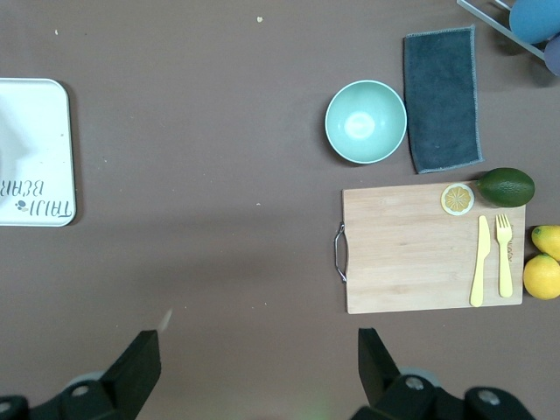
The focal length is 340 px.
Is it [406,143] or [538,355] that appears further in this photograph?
[538,355]

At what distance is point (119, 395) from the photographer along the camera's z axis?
0.372 ft

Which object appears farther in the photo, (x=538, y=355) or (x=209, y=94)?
(x=538, y=355)

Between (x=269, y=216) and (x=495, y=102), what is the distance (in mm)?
452

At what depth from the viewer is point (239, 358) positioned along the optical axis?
0.668 metres

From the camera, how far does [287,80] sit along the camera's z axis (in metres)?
0.595

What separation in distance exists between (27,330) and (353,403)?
0.667 metres

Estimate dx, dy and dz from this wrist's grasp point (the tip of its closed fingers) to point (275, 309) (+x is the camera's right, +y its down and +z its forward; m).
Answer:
(-0.002, 0.129, 0.489)

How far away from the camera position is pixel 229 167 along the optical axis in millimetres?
617

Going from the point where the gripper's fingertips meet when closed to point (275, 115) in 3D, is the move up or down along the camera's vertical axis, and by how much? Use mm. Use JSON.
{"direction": "up", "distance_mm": 230}

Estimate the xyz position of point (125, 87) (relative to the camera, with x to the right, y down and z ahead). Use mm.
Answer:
(-279, -221, 600)

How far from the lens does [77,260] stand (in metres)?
0.644

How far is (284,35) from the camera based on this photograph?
0.585 meters

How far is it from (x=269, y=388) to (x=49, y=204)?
552 mm

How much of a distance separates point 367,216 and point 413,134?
0.167m

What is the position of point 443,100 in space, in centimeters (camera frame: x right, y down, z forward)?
(28.4, -19.6, 59.2)

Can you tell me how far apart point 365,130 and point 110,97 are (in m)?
0.458

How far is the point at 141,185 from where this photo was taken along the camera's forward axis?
0.623m

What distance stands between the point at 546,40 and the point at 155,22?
67.2 centimetres

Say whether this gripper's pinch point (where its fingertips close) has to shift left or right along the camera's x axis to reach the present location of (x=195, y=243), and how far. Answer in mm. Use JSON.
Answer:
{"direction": "left", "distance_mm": 151}

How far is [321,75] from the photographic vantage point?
0.594 metres

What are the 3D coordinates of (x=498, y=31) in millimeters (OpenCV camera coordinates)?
(375, -311, 582)

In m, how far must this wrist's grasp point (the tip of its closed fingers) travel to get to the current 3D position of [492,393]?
0.099

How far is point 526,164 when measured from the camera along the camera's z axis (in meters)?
0.610
